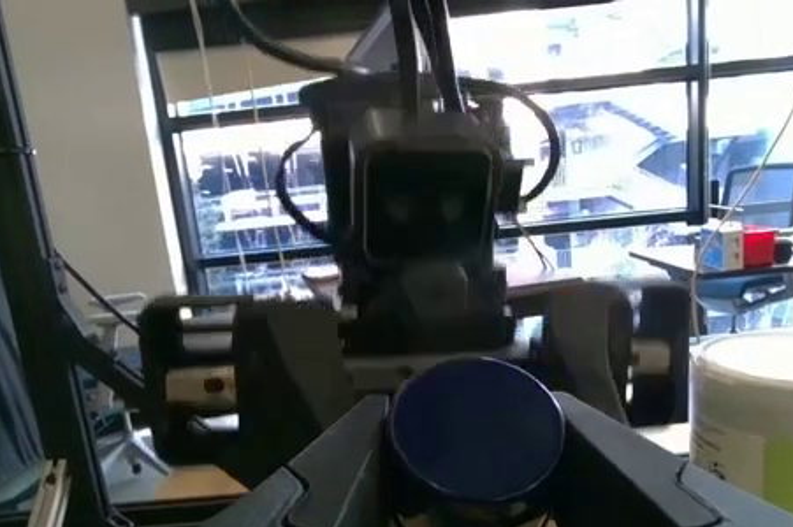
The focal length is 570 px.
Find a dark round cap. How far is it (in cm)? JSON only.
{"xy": [475, 420], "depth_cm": 8.8}
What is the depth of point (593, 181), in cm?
329.6
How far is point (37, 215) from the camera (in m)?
0.485
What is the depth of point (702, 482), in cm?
6.9
